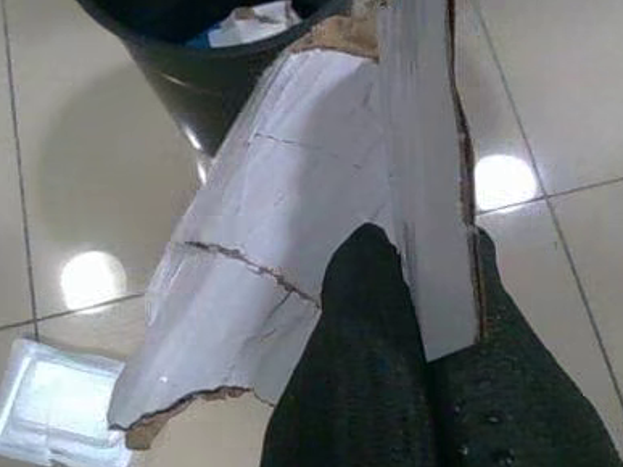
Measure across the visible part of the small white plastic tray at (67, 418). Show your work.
Physical span ≈ 10.5 cm
Opposite edges: (55, 466), (84, 354)
Span in pixels = √((84 - 55)² + (466 - 354)²) = 116 px
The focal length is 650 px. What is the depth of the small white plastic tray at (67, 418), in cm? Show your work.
Depth = focal length × physical span / span in pixels = 650 × 10.5 / 116 = 58.8 cm
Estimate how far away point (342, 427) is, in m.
0.060
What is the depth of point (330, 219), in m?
0.160
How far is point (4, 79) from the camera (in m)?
0.738
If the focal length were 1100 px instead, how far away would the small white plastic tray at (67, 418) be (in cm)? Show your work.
Depth = focal length × physical span / span in pixels = 1100 × 10.5 / 116 = 99.6 cm
